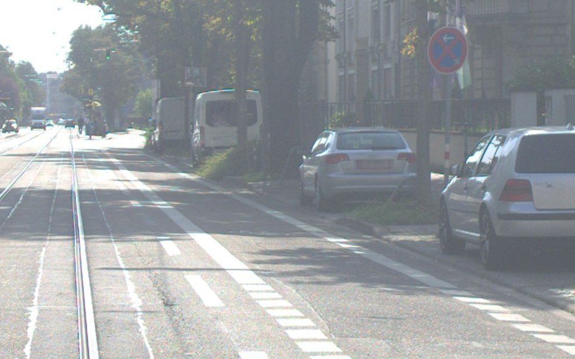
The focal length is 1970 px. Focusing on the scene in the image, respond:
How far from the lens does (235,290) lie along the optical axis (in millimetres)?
16678

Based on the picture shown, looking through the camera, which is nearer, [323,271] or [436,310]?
[436,310]

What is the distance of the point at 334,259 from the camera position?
67.1 ft

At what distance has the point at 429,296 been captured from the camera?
54.0 feet

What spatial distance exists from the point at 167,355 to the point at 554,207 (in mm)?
7612

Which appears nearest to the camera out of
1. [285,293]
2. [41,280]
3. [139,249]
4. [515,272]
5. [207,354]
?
[207,354]

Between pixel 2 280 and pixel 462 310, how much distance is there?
4411 mm

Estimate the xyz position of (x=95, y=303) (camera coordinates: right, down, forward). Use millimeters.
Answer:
(-1520, 976, 15555)

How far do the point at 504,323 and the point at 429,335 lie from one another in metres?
1.17

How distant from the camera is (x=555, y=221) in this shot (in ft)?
62.4

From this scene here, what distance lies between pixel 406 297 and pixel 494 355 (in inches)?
146

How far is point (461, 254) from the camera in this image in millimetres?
21679

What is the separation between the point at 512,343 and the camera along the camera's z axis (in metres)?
13.4

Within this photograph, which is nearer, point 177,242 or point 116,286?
point 116,286

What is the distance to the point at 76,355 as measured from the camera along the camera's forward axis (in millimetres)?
12122

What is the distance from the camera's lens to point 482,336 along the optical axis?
13.8m

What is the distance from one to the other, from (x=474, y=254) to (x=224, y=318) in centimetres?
765

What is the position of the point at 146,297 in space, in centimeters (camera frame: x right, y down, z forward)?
(-114, 95, 1596)

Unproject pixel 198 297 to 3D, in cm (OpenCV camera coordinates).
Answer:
(-72, 96, 1604)

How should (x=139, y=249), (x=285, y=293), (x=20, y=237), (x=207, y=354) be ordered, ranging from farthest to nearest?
(x=20, y=237), (x=139, y=249), (x=285, y=293), (x=207, y=354)

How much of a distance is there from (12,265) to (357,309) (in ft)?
15.9

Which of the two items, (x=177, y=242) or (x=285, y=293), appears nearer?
(x=285, y=293)

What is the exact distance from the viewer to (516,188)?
64.2 ft
